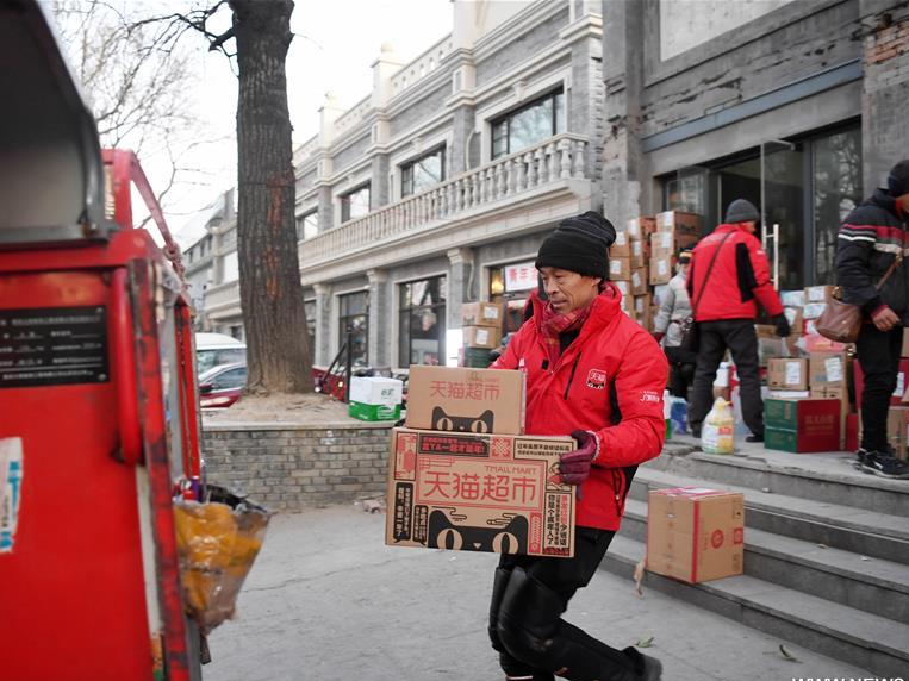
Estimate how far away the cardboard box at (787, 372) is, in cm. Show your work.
Opposite edges: (767, 374), (808, 374)
Real span ≈ 36.1 cm
Apparent span = 808 - 767 = 41 px
Focal length ≈ 710 px
Distance from the camera = focal length * real span / apparent span = 710 * 36.1 / 41 = 625.1 cm
